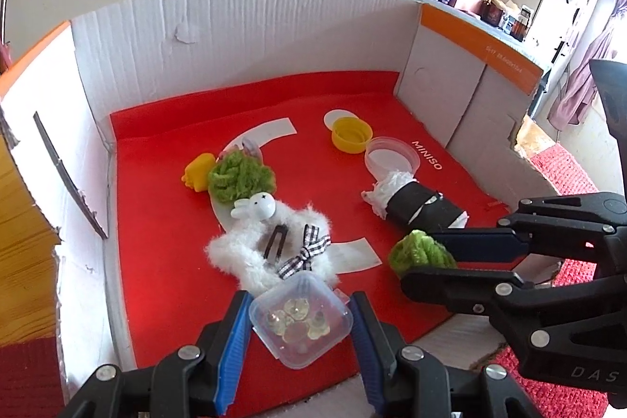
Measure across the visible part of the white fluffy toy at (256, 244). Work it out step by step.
Real size ≈ 6.1 cm
Endpoints: (206, 250), (329, 236)
Size in pixels = √((329 - 206)² + (250 - 236)²) = 124 px
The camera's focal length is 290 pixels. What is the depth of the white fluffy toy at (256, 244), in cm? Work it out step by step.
Distance from the camera = focal length · real size / size in pixels = 290 · 6.1 / 124 = 14.3 cm
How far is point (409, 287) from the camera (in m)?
0.124
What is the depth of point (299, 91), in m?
0.224
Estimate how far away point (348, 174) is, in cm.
19.3
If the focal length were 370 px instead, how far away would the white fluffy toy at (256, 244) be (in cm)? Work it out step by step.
Distance from the camera = focal length · real size / size in pixels = 370 · 6.1 / 124 = 18.2 cm
